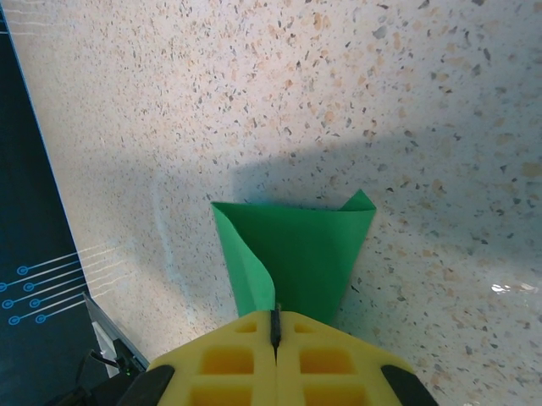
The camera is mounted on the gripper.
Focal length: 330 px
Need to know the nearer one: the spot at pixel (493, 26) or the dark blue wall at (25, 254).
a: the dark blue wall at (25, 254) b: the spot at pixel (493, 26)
b
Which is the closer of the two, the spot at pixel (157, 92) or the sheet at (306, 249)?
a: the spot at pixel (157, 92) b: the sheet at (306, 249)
b
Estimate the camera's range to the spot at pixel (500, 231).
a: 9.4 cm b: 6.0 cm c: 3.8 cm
a
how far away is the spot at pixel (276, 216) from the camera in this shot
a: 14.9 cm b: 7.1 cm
a
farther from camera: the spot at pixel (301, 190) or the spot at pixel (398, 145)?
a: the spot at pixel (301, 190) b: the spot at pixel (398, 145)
a
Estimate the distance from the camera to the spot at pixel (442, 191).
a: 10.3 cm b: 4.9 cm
a
